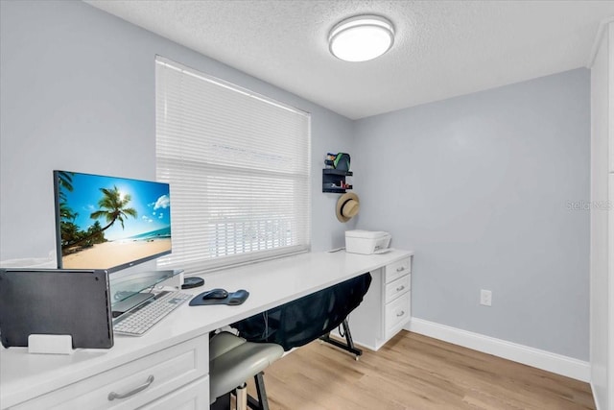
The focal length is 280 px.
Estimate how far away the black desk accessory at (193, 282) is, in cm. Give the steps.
Opposite edges: (181, 285), (204, 282)
Actual size ≈ 13.1 cm
Apparent size = sqrt((204 - 181)^2 + (285 - 282)^2) = 23 px
Depth = focal length * actual size / apparent size = 280 * 13.1 / 23 = 159.5 cm
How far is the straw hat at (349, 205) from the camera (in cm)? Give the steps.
Opposite edges: (347, 192), (347, 221)
Actual size ≈ 31.6 cm
Apparent size = 221 - 192 = 29 px
Depth = focal length * actual size / apparent size = 280 * 31.6 / 29 = 305.1 cm
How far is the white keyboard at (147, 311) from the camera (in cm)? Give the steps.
Opposite edges: (116, 334), (187, 293)
Actual size ≈ 32.4 cm
Apparent size = sqrt((187 - 116)^2 + (334 - 293)^2) = 82 px
Depth = focal length * actual size / apparent size = 280 * 32.4 / 82 = 110.6 cm
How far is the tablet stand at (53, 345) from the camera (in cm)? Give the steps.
Opposite edges: (27, 343), (72, 345)
Actual size ≈ 13.3 cm
Apparent size = sqrt((72 - 27)^2 + (345 - 343)^2) = 45 px
Depth = focal length * actual size / apparent size = 280 * 13.3 / 45 = 82.8 cm
